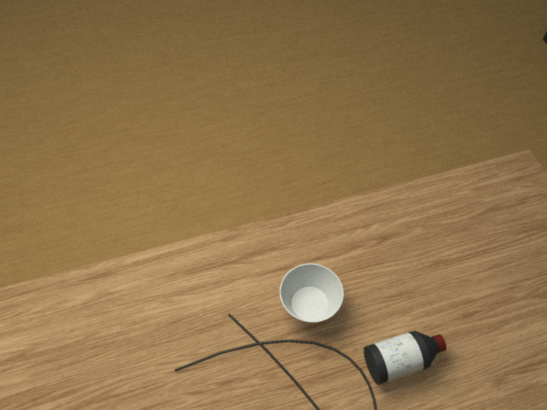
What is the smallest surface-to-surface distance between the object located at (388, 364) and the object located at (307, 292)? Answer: 7.5 centimetres
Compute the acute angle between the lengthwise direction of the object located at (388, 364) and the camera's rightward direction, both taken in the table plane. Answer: 18 degrees
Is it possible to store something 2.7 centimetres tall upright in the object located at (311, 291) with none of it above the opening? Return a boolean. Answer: true
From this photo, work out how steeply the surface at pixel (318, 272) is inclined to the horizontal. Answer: 69 degrees
